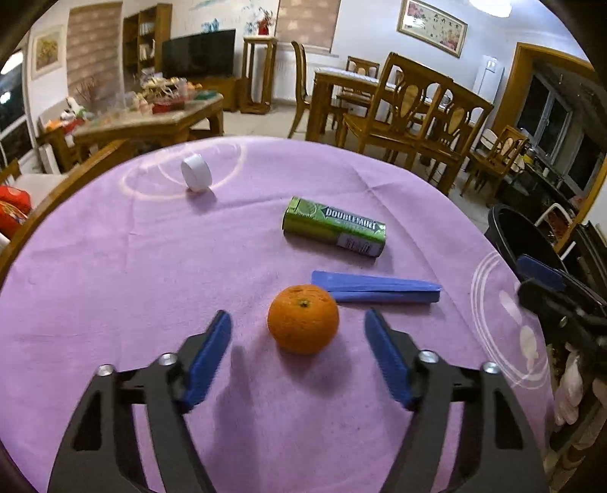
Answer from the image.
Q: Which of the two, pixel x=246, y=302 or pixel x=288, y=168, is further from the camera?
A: pixel x=288, y=168
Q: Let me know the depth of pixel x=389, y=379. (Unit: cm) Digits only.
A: 7.6
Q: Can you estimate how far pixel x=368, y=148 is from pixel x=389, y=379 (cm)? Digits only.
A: 251.7
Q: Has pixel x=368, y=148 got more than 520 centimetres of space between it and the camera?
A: no
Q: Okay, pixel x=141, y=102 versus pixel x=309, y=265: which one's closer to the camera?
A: pixel x=309, y=265
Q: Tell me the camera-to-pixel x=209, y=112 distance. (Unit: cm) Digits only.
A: 156.6
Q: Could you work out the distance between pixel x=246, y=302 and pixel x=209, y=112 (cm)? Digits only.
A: 198.1
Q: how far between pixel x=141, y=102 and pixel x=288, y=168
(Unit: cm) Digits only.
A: 203.7
